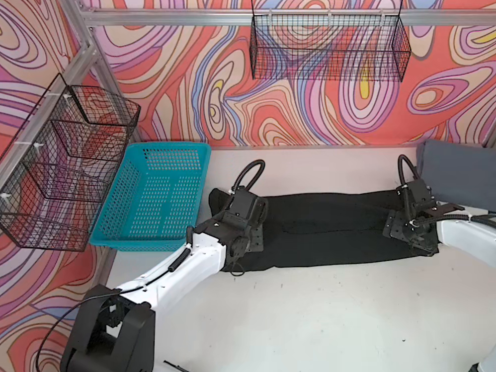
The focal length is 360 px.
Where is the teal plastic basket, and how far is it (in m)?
(150, 196), 1.112 m
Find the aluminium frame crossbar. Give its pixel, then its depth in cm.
(89, 16), 91.1 cm
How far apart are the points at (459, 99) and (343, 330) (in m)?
0.79
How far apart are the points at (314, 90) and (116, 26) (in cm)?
56.7
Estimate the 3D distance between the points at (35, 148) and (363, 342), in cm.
80.8
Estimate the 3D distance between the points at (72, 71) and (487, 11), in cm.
104.9
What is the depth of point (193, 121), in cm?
120.3
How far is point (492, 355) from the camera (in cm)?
62.4
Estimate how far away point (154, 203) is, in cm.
109.0
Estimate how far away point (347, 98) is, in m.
1.15
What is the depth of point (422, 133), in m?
1.26
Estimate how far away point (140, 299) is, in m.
0.46
